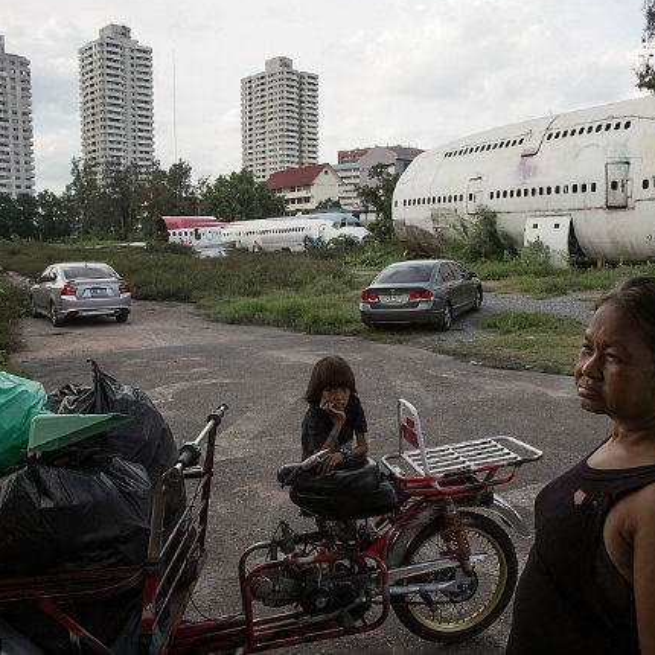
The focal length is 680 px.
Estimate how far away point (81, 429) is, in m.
2.486
